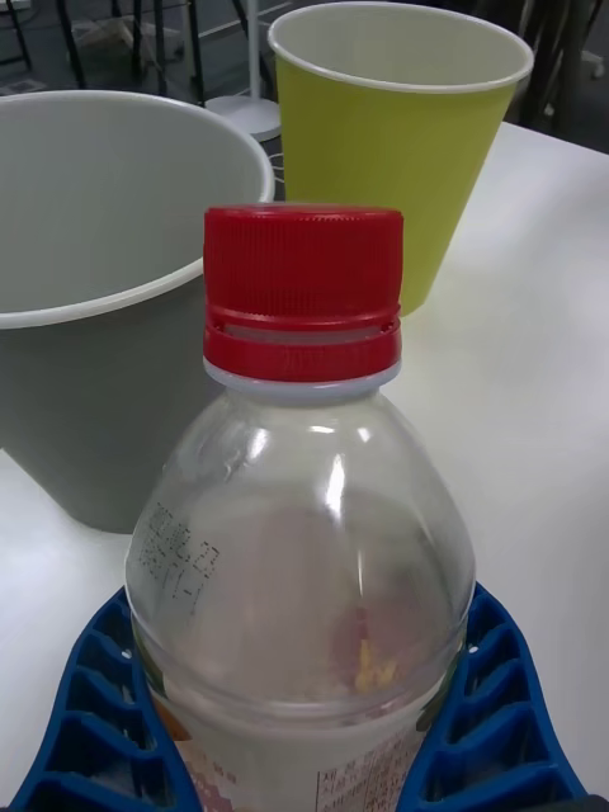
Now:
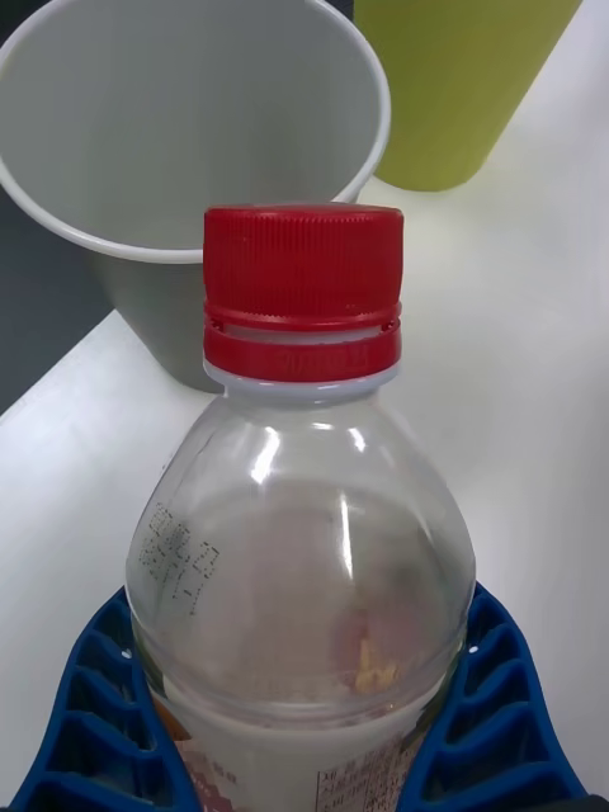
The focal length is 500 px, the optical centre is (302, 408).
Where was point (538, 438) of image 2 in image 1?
[513, 585]
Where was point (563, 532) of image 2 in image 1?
[562, 718]
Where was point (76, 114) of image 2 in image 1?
out of view
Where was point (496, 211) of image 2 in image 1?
[444, 339]
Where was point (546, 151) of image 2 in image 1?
[489, 288]
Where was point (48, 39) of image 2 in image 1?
out of view
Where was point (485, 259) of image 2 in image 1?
[434, 385]
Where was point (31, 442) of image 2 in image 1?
out of view
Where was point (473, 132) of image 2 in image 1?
[408, 262]
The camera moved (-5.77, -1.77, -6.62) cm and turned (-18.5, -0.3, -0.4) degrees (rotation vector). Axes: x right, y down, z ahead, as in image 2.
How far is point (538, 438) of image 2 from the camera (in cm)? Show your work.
Match in image 1: (513, 585)
Lens distortion: small
Without the rotation = (513, 585) rotated by (18.5, 0.3, 0.4) degrees = (503, 418)
Parallax in x = 503 - 538 = -35 px
Pixels from centre = 503 - 302 = 201 px
Depth = (focal length * move right - pixels from centre * move ahead) / parallax = (500 * (-5.77) - 201 * (-6.62)) / (-35) = (-2885 - (-1330.62)) / (-35) = -1554.38 / (-35) = 44.4 cm
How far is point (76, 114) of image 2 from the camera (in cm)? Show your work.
Match in image 1: out of view, so can't triangulate
Depth ~ 30.6 cm
